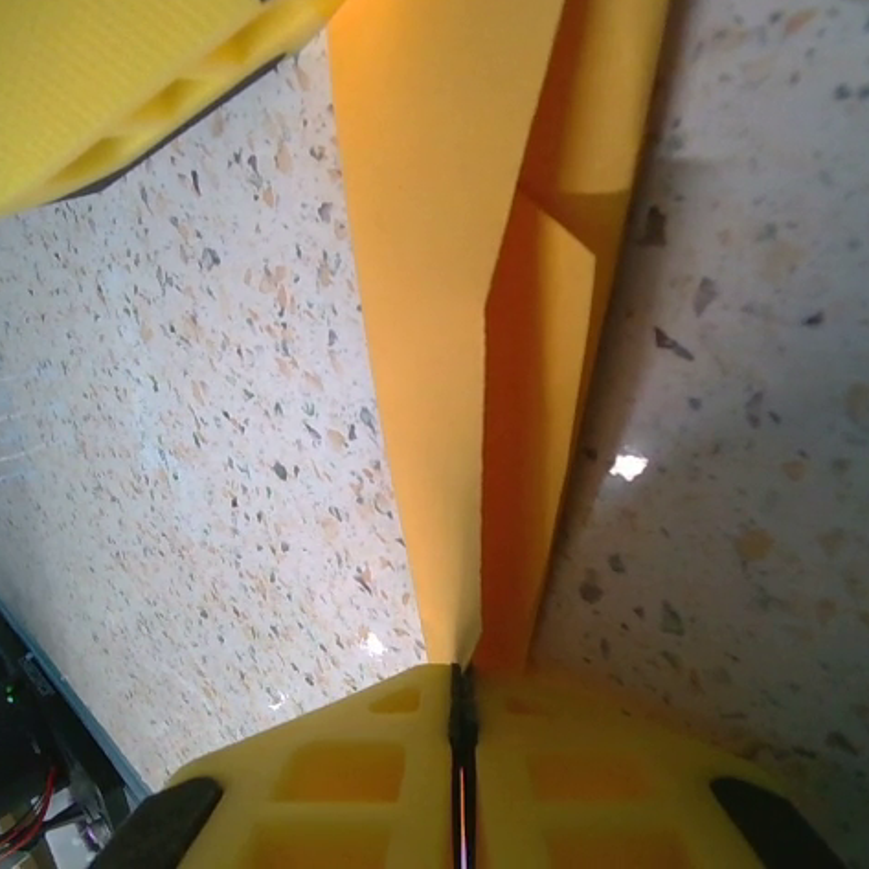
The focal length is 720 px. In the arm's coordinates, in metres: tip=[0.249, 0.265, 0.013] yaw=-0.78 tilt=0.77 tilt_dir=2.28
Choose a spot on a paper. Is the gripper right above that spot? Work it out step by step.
Paper: at (493, 105)
Spot straight below the gripper: (499, 675)
Error right in the picture: about 0.005 m
Error up in the picture: about 0.069 m
Picture right, in the arm's axes = (cos(yaw), sin(yaw)) = (cos(-0.78), sin(-0.78)) = (0.711, -0.703)
Picture up, in the arm's axes = (-sin(yaw), cos(yaw)) = (0.703, 0.711)
Move = error right * picture right + error up * picture up = 0.005 * (0.711, -0.703) + 0.069 * (0.703, 0.711) = (0.052, 0.046) m
Target = tip + move = (0.249, 0.265) + (0.052, 0.046) = (0.301, 0.311) m
Distance to move = sqrt(0.052^2 + 0.046^2) = 0.069 m
Lined up (within 0.02 m)? 0.069 >= 0.02, so no
